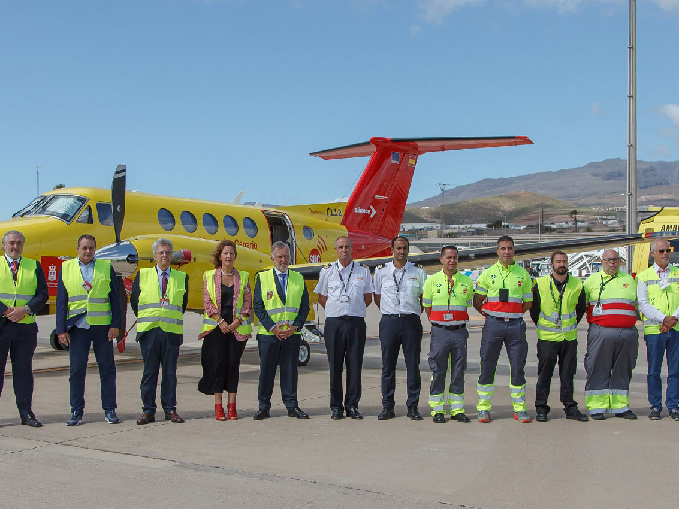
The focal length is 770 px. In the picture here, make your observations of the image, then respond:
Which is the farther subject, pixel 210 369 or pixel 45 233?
pixel 45 233

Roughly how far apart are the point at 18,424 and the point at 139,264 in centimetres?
366

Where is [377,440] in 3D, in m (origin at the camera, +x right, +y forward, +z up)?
(0.33, 6.50, -1.57)

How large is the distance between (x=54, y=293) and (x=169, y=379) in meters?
4.35

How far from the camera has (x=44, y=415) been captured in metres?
7.64

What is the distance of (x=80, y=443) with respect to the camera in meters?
6.40

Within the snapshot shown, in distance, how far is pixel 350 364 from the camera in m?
7.62

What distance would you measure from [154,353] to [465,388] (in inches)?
161

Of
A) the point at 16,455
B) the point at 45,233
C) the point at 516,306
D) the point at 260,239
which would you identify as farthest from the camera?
the point at 260,239

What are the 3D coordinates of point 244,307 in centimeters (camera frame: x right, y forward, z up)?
(-93, 763, -52)

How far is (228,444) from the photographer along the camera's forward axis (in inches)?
250

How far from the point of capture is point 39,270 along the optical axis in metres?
7.30

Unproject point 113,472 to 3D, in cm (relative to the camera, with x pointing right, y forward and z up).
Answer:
(-156, 544, -151)

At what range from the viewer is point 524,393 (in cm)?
725

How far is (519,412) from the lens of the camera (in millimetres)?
7237

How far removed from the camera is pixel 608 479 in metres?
5.14

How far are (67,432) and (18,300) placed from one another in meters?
1.29

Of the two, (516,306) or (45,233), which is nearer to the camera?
(516,306)

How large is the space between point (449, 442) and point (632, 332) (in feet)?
7.48

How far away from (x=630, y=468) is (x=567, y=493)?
0.87 m

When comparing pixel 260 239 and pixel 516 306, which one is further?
pixel 260 239

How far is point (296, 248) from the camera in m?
14.2

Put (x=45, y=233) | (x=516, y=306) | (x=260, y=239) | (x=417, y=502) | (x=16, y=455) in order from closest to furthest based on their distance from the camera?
1. (x=417, y=502)
2. (x=16, y=455)
3. (x=516, y=306)
4. (x=45, y=233)
5. (x=260, y=239)
